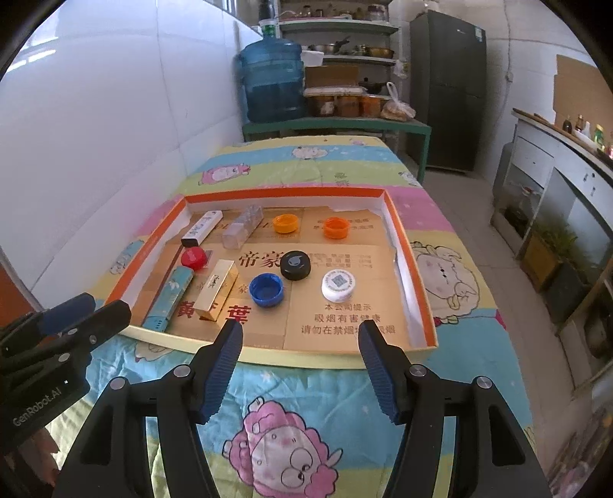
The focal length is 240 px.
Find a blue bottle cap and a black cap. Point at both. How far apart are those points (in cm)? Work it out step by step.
Blue bottle cap: pixel (267, 286), depth: about 21.8 cm
Black cap: pixel (294, 261), depth: about 22.6 cm
Difference in the image plane: about 3.4 cm
Depth difference = 22.6 - 21.8 = 0.8 cm
Distance = sqrt(difference in the image plane^2 + depth difference^2) = sqrt(3.4^2 + 0.8^2) = 3.5 cm
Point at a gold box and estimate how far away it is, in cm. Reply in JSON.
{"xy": [213, 294], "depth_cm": 19.7}
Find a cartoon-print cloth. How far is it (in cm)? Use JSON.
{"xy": [288, 433], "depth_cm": 13.0}
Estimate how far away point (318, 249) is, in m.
0.253
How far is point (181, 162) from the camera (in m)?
0.475
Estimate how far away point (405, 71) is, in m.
1.297
